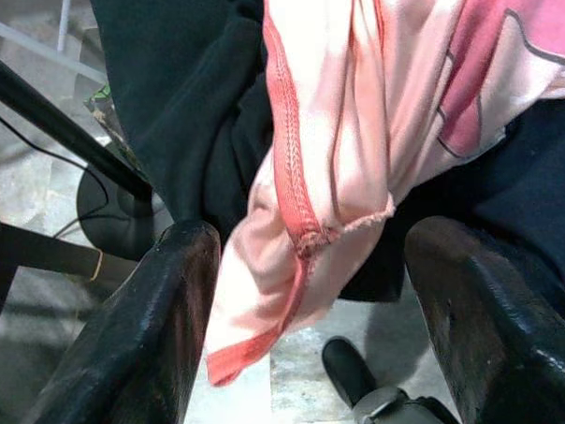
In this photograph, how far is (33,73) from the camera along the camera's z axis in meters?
0.845

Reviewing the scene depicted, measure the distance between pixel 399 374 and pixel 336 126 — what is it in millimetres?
676

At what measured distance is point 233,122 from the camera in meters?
0.157

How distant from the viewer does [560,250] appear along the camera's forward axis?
0.147 m

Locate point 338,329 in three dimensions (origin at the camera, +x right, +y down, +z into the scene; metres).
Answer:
(0.104, 0.218, 0.695)

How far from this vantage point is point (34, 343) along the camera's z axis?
74.9cm

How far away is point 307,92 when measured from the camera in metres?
0.104

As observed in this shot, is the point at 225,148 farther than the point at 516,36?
Yes

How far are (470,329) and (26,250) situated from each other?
18.71 inches

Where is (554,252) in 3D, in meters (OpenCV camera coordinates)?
(0.108, 0.016, 0.147)

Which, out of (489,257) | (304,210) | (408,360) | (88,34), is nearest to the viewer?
(489,257)

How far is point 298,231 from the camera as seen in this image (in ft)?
0.314

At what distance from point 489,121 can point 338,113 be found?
6.2 centimetres

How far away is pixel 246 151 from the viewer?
0.152m

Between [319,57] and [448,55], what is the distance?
1.64 inches

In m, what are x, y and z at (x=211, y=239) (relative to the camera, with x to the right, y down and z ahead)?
(-0.017, 0.007, 0.092)

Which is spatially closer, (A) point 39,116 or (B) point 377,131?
(B) point 377,131

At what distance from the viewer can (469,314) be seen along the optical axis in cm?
6.7

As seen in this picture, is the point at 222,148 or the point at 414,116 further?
the point at 222,148

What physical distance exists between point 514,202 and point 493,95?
53 millimetres

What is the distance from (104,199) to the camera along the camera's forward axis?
0.744 m

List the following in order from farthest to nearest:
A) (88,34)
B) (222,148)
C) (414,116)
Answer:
(88,34)
(222,148)
(414,116)

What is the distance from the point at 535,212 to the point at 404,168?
2.45 inches
